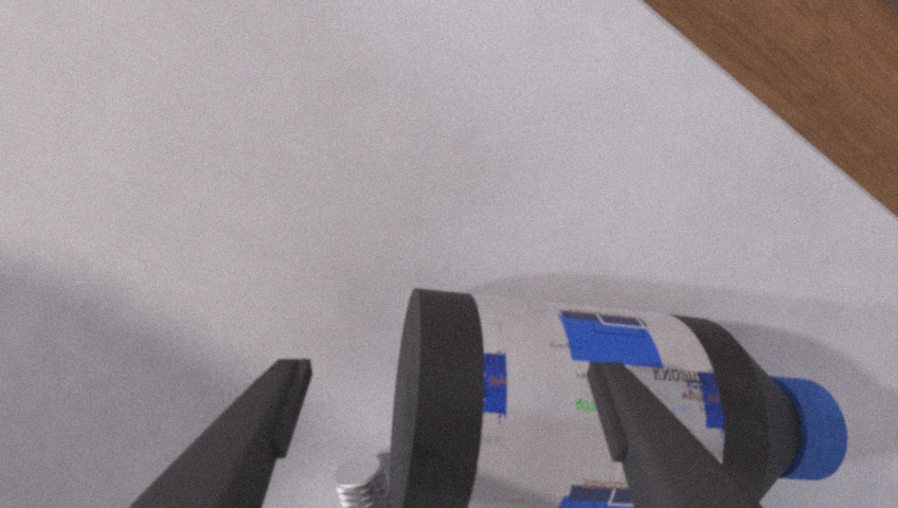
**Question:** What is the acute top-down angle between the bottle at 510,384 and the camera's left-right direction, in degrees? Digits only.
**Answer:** 9

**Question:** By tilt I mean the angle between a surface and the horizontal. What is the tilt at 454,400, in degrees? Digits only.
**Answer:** 27

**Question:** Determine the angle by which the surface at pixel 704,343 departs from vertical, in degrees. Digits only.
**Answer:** 22

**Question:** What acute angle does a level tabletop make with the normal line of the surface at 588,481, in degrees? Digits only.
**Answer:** 87

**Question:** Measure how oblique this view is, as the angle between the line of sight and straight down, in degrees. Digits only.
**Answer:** 16

